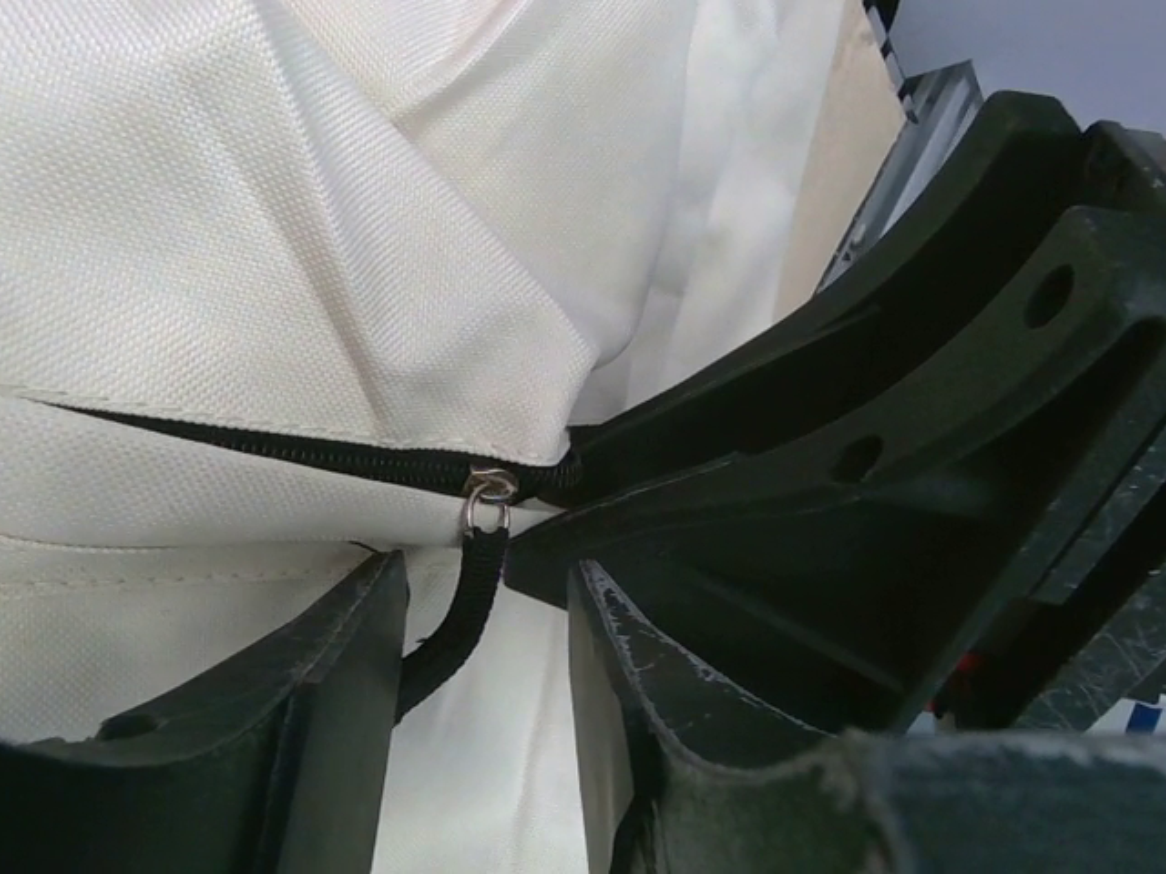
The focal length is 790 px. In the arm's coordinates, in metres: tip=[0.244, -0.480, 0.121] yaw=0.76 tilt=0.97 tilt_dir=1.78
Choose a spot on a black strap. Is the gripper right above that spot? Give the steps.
Black strap: at (438, 660)
Spot straight below the gripper: (462, 562)
Gap right in the image ≈ 0.000 m
Gap up in the image ≈ -0.022 m
Image right, in the arm's axes = (cos(yaw), sin(yaw)) = (cos(0.76), sin(0.76)) = (0.725, 0.689)
Image up, in the arm's axes = (-sin(yaw), cos(yaw)) = (-0.689, 0.725)
Move = gap right · image right + gap up · image up = 0.000 · (0.725, 0.689) + (-0.022) · (-0.689, 0.725) = (0.015, -0.016) m
New position = tip + move = (0.244, -0.480) + (0.015, -0.016) = (0.259, -0.496) m
Distance to move = √(0.015² + (-0.016)²) = 0.022 m
Lined up (within 0.02 m)? 0.022 ≥ 0.02, so no
